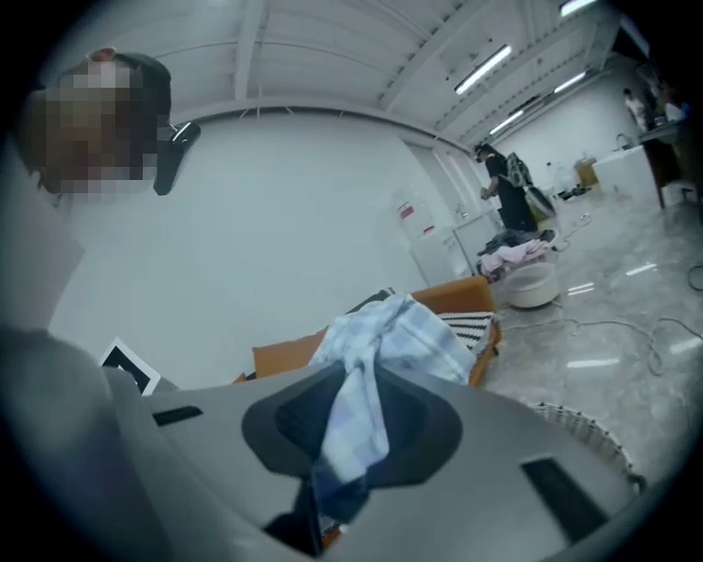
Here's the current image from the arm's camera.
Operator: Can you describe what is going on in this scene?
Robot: A gripper in the foreground is holding a pale blue and white checked cloth in front of an orange-brown seat. A person with a blurred face is close by on the left, and someone in dark clothes with a backpack stands further back near a pile of laundry. The room is large and white, with cables running across a shiny floor.
Operator: The cloth at x=390, y=336 — depth, in mm? Leave out the unit.
Robot: 108
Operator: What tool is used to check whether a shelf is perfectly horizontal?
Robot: A spirit level
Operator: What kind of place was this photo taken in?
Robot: It was taken in a large indoor room with white walls, bright strip lights and a glossy grey floor.
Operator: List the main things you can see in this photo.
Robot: Gripper, checked cloth, orange-brown seat, laundry, baskets, people, cables, ceiling lights
